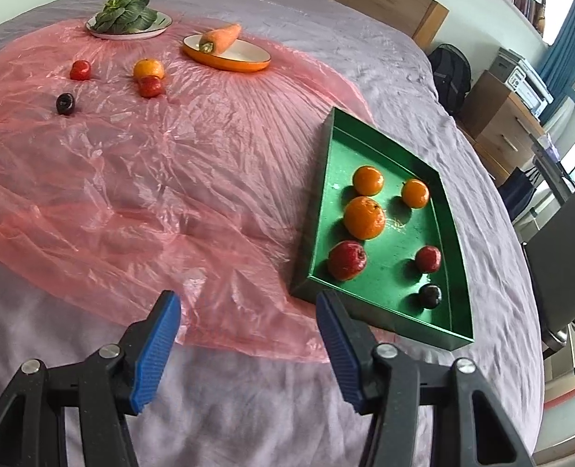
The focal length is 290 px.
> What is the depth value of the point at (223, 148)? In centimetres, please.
29 cm
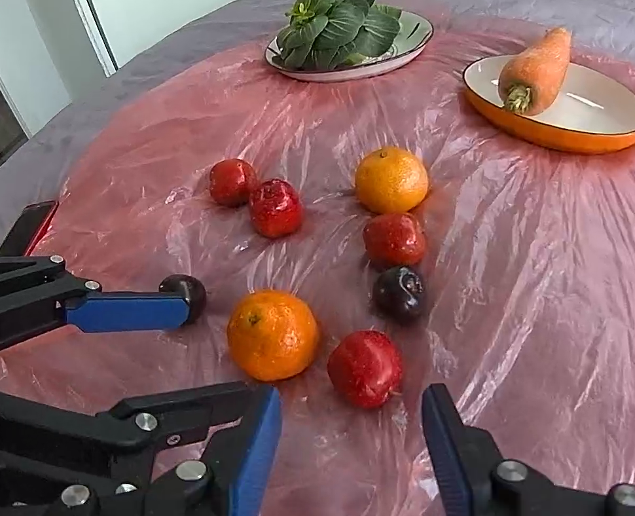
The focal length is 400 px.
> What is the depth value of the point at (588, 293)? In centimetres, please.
17 cm
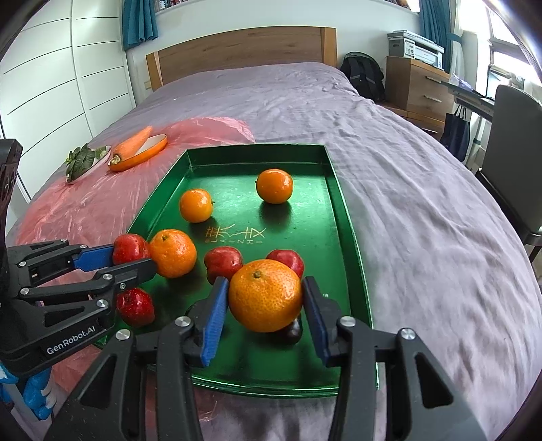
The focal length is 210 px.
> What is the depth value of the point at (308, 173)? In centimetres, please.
29 cm
